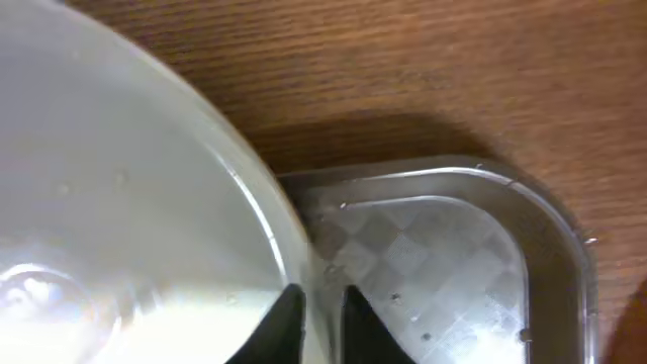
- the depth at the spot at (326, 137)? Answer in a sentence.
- The distance from the camera to the spot at (326, 137) is 0.114 meters.
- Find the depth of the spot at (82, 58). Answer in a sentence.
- The distance from the camera to the spot at (82, 58) is 0.102 meters.
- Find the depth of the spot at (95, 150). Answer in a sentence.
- The camera is separated from the spot at (95, 150) by 0.107 meters.
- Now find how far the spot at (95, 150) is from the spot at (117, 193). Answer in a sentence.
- The actual distance between the spot at (117, 193) and the spot at (95, 150) is close to 0.016 meters.
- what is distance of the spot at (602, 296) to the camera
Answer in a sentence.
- The spot at (602, 296) lies at roughly 0.121 meters from the camera.
